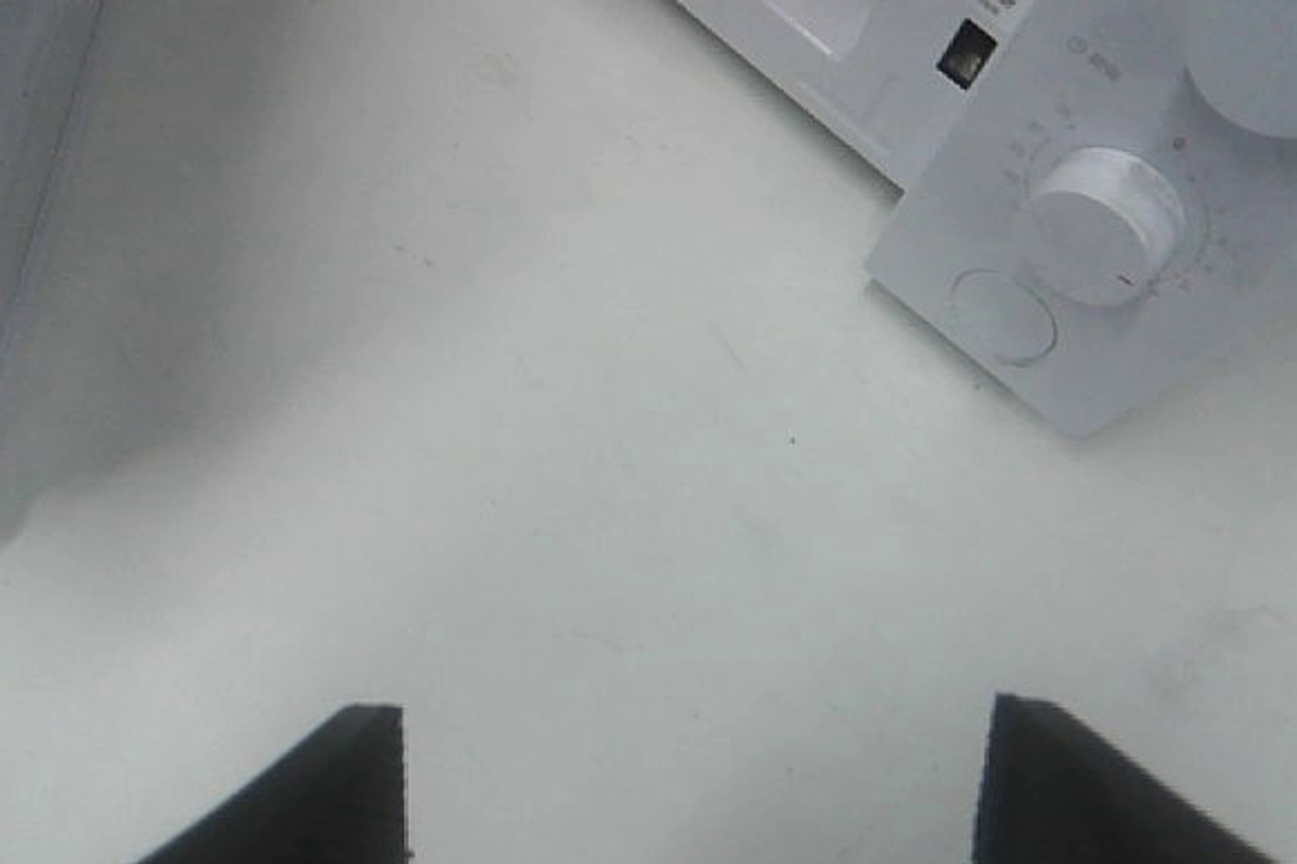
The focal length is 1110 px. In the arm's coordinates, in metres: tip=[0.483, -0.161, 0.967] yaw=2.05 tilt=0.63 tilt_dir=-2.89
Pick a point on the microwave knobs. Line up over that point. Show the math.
Microwave knobs: at (1108, 213)
Going straight down, the gripper lands at: (552, 773)
Error right in the picture ≈ 0.122 m
Error up in the picture ≈ 0.135 m
Picture right, in the arm's axes = (cos(yaw), sin(yaw)) = (cos(2.05), sin(2.05)) = (-0.461, 0.887)
Picture up, in the arm's axes = (-sin(yaw), cos(yaw)) = (-0.887, -0.461)
Move = error right × picture right + error up × picture up = 0.122 × (-0.461, 0.887) + 0.135 × (-0.887, -0.461) = (-0.176, 0.046) m
Target = tip + move = (0.483, -0.161) + (-0.176, 0.046) = (0.307, -0.115) m
Distance to move = √((-0.176)² + 0.046²) = 0.182 m
Already lined up (within 0.02 m)? 0.182 ≥ 0.02, so no
